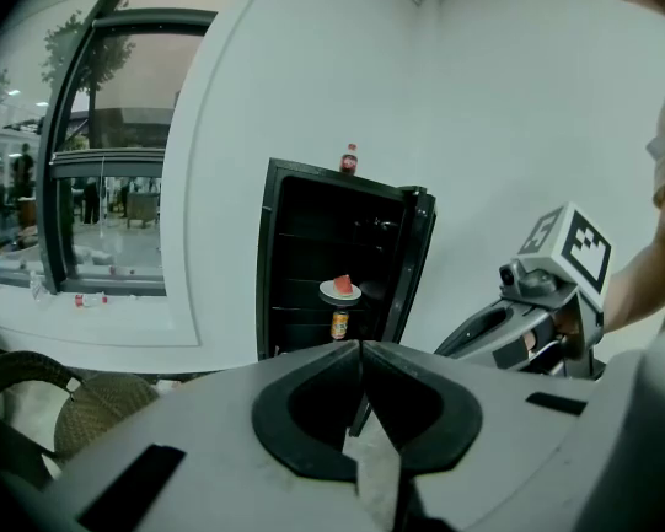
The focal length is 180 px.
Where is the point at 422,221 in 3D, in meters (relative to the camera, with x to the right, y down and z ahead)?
(0.219, -0.108, 0.413)

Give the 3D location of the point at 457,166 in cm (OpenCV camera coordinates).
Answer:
(53.3, -43.1, 62.6)

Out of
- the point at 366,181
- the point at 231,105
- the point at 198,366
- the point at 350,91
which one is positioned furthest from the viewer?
the point at 198,366

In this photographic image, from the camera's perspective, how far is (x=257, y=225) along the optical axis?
2.284ft

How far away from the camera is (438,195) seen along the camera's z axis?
0.726m

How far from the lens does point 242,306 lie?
0.780 meters

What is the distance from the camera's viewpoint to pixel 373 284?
1.891ft

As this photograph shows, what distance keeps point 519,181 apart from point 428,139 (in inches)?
20.00

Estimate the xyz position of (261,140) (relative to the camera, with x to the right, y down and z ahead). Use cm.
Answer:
(-27.8, -46.1, 59.6)

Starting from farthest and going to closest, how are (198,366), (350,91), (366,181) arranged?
(198,366)
(350,91)
(366,181)

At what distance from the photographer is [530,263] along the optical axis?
0.118 metres

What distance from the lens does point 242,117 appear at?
540mm

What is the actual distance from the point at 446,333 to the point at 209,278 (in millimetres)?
1009

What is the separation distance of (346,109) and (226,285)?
906 millimetres

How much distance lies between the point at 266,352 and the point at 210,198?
1.817 feet

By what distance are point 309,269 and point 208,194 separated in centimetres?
46.4

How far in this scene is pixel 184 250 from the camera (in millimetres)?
611

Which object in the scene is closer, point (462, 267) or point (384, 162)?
point (462, 267)

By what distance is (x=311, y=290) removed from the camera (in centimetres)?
72.1

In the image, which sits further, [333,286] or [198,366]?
[198,366]

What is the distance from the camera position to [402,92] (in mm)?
711

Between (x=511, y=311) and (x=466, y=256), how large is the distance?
0.633 meters
